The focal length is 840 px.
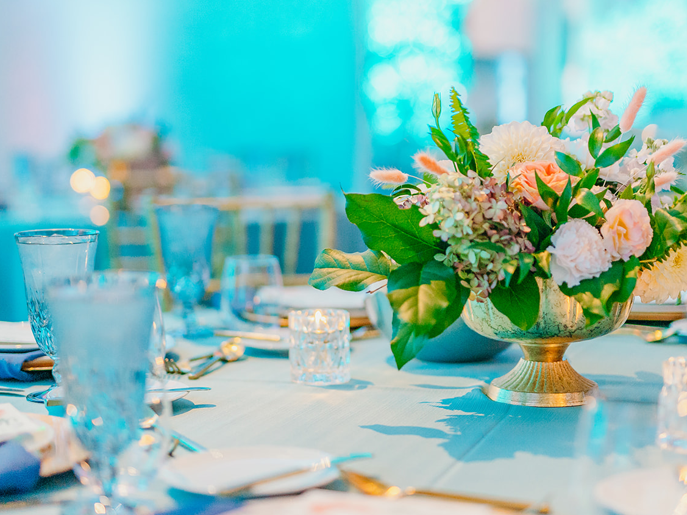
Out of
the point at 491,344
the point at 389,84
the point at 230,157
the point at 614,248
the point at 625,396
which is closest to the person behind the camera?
the point at 625,396

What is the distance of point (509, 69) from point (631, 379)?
15.9 feet

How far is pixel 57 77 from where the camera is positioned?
6.60 m

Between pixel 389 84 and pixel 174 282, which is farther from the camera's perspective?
pixel 389 84

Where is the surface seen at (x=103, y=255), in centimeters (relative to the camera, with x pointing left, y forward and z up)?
(77, 268, 1)

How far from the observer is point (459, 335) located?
1.11 metres

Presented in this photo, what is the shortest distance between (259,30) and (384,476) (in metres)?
5.94

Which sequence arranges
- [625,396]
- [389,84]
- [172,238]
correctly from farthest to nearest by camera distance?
[389,84] > [172,238] > [625,396]

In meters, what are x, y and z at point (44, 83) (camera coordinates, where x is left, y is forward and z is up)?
(2.31, 6.44, 1.34)

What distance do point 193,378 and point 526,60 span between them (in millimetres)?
4941

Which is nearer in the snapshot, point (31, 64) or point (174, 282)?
point (174, 282)

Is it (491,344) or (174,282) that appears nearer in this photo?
(491,344)

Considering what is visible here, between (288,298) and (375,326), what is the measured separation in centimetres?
22

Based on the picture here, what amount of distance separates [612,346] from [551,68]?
15.2 feet

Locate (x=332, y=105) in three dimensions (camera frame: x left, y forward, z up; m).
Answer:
(0.08, 5.73, 1.04)

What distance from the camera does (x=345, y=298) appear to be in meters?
1.48

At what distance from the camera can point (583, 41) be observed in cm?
587

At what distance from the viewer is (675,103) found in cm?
583

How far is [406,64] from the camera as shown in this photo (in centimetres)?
523

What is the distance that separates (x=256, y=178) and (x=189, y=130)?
1671 millimetres

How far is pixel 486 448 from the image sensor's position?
2.52 ft

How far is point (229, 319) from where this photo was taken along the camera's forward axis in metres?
1.43

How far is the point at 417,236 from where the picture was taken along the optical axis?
2.83ft
